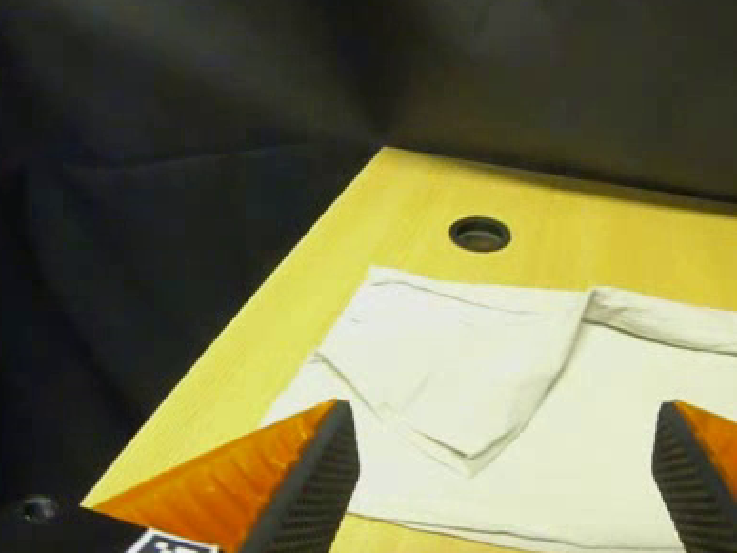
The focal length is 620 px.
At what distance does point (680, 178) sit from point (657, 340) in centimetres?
23.7

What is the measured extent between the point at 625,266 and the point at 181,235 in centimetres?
45.0

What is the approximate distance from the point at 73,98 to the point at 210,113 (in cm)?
14.6

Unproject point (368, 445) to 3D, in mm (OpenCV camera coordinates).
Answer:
(-4, 112, 347)

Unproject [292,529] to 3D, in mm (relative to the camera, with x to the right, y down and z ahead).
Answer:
(-18, 58, 113)

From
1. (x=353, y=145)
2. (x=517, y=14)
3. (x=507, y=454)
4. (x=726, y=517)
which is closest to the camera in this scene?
(x=726, y=517)

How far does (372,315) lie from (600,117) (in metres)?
0.29

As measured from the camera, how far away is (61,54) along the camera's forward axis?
50.7cm

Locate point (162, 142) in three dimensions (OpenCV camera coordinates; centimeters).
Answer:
(-21.1, -14.0, 57.6)

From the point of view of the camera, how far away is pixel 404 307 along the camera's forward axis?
44.1 cm

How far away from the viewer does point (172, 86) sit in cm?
54.1

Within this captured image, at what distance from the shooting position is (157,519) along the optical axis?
0.345 ft

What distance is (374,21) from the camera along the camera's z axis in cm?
50.5

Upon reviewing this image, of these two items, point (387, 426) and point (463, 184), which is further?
point (463, 184)

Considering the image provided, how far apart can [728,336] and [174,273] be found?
0.56m

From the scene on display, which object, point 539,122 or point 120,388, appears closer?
point 539,122

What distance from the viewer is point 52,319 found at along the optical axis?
66.1 centimetres

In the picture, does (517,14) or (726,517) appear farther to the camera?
(517,14)

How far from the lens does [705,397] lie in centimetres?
34.9

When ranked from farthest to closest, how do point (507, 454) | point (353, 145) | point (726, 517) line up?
1. point (353, 145)
2. point (507, 454)
3. point (726, 517)

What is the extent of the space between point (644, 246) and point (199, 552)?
1.611 ft

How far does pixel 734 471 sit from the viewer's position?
10.6cm

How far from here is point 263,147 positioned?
1.952 ft
